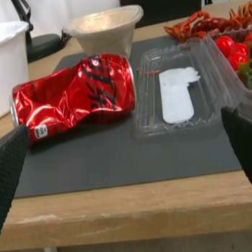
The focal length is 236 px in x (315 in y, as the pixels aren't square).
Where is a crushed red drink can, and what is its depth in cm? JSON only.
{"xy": [75, 94], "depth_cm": 26.6}
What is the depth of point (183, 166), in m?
0.202
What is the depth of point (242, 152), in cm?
10.3
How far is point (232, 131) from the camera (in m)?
0.111
